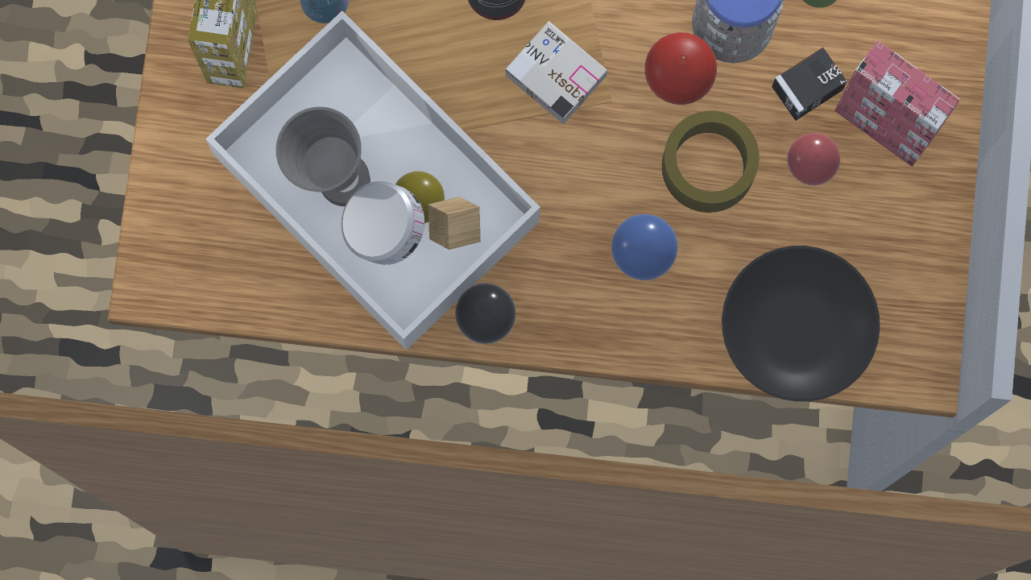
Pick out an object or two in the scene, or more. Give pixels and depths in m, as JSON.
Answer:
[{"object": "box", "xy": [556, 72], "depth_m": 2.785}]

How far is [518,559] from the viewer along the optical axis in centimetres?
307.3

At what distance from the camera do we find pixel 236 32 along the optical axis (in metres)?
2.693

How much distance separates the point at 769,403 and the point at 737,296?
3.114ft

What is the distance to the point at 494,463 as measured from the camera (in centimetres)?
214.3

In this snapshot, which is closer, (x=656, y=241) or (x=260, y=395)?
(x=656, y=241)

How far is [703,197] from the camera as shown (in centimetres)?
274.2

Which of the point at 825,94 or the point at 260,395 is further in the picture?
the point at 260,395

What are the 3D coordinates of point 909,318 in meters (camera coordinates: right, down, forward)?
(0.423, 0.031, 2.769)

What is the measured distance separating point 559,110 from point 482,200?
0.127 meters

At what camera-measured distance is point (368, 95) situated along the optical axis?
2805 mm

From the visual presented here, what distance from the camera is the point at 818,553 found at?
2551 mm

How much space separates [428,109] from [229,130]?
0.212 meters

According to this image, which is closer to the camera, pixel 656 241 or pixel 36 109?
pixel 656 241

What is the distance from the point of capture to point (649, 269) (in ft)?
8.923

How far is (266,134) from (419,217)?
21.5 cm

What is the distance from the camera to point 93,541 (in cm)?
363.8

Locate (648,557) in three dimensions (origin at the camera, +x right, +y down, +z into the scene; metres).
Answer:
(0.146, 0.292, 2.823)
